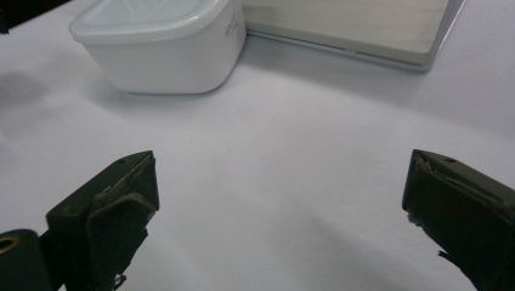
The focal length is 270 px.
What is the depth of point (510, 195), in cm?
6.2
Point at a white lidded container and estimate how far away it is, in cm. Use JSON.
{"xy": [162, 45], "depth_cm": 18.4}
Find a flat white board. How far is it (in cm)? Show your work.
Location: (354, 24)
Edge pixels: (262, 36), (446, 36)
Apparent size = 446 - 262 = 184 px
Physical size ≈ 15.2 cm
Depth = focal length * physical size / apparent size = 270 * 15.2 / 184 = 22.3 cm
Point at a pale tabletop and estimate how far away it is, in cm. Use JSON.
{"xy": [286, 138], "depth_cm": 17.9}
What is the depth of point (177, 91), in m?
0.223
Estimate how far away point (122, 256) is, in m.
0.066
